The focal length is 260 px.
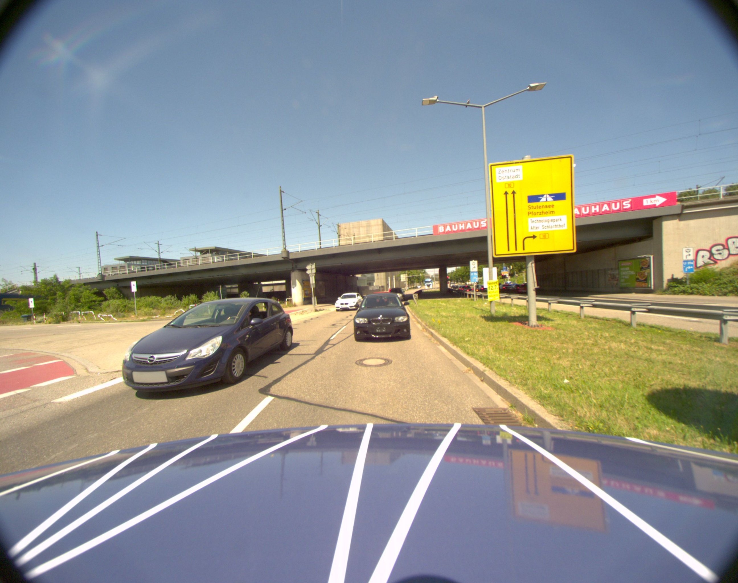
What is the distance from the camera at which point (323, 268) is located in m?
36.4

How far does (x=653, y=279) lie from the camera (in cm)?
2108

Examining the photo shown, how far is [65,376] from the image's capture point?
20.0 feet

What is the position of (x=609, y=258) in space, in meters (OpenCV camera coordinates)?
(24.29, -3.62, 26.31)

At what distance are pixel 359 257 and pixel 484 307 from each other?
17.9 m

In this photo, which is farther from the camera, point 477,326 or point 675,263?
point 675,263

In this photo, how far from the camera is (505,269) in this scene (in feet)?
234

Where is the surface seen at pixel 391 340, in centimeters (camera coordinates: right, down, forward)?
(66, 147, 827)

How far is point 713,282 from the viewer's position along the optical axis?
1757 cm

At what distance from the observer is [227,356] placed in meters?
4.30

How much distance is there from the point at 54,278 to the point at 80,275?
85.1ft

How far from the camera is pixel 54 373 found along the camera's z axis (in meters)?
6.51

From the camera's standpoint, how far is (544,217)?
8129 millimetres

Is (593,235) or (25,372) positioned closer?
(25,372)

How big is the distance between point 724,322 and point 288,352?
963 centimetres

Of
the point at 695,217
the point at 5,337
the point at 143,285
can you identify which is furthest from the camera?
the point at 143,285

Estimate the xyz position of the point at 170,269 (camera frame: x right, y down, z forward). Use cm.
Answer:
(-3207, -398, 4161)

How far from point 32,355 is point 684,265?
37024mm

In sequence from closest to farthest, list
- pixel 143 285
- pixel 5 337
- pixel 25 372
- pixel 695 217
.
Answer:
pixel 25 372 → pixel 5 337 → pixel 695 217 → pixel 143 285

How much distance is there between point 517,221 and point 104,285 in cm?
7400

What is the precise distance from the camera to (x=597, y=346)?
5.77m

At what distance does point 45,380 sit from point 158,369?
15.9ft
